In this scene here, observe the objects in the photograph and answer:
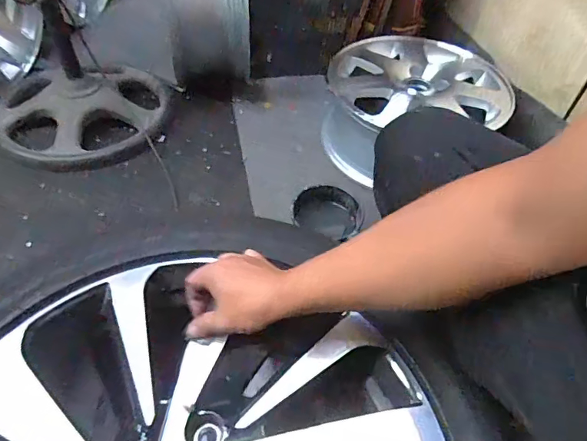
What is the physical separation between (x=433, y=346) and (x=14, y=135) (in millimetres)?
1047

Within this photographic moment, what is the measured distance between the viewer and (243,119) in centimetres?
115.4

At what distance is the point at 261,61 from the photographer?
137.9cm

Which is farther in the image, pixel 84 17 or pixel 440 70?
pixel 84 17

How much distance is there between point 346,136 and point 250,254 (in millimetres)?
544

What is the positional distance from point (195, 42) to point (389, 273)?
953mm

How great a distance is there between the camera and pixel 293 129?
3.747ft

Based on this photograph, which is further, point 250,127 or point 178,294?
point 250,127

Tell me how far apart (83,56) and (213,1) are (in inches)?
13.43

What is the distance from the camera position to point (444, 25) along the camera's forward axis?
1.197 metres

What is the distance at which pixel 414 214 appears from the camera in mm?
382

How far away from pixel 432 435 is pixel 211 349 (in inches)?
9.81

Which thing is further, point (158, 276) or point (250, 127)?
point (250, 127)

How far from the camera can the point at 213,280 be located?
0.499m

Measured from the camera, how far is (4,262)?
0.834 metres

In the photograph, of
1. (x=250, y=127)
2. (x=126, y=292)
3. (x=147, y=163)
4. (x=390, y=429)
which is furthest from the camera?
(x=250, y=127)

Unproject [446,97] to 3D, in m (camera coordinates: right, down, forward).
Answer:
(0.335, -0.269, 0.972)

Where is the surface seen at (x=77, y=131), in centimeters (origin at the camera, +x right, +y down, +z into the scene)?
(-50.9, -20.9, 106.3)

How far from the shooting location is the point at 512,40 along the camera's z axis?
126.4cm

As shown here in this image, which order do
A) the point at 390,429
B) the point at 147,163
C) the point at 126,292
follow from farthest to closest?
the point at 147,163
the point at 126,292
the point at 390,429

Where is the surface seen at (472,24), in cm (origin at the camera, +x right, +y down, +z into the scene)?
(48.9, -53.5, 119.9)

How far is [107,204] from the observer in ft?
3.029

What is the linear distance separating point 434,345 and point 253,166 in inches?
26.15
